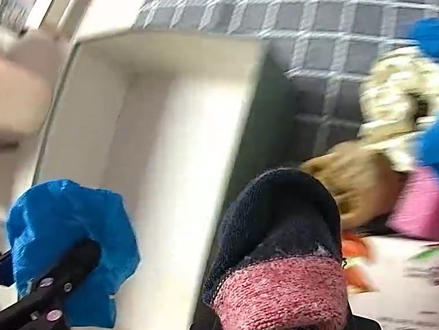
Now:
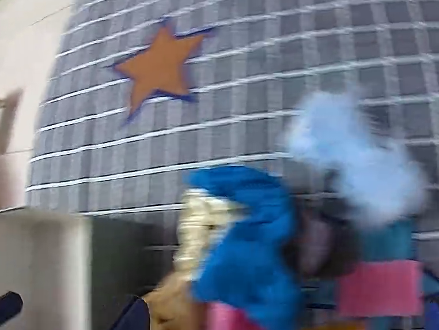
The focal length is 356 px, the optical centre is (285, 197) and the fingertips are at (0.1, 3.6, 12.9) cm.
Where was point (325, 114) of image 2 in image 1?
out of view
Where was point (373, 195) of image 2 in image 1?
out of view
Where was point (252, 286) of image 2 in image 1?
out of view
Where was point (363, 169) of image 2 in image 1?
out of view
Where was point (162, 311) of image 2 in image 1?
[338, 180]
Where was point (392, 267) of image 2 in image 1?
out of view
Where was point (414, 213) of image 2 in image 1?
out of view
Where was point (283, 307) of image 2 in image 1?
out of view
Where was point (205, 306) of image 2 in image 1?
[405, 178]
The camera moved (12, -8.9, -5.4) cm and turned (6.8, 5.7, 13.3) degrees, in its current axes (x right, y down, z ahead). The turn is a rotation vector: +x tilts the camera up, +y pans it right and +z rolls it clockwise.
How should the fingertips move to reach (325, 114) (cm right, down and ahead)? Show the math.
In image 1: out of view, so can't triangulate
Depth by eye ≈ 30.9 cm
Right of the camera ≈ 3.5 cm
Down from the camera ≈ -7.4 cm
Offset = (right, down, depth) - fingertips = (3.5, -7.4, 30.9) - (0.1, 3.6, 12.9) = (3.4, -11.0, 18.0) cm
Between the fingers? no
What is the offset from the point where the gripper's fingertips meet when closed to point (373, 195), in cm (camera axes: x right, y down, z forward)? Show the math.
In image 1: out of view, so can't triangulate
Depth by eye ≈ 29.2 cm
Right of the camera = (x - centre x) * depth / focal length = (373 - 285) * 29.2 / 356 = 7.2 cm
Down from the camera = (y - centre y) * depth / focal length = (195 - 197) * 29.2 / 356 = -0.2 cm
Offset = (right, down, depth) - fingertips = (7.2, -0.2, 29.2) - (0.1, 3.6, 12.9) = (7.1, -3.8, 16.3) cm
Between the fingers? no
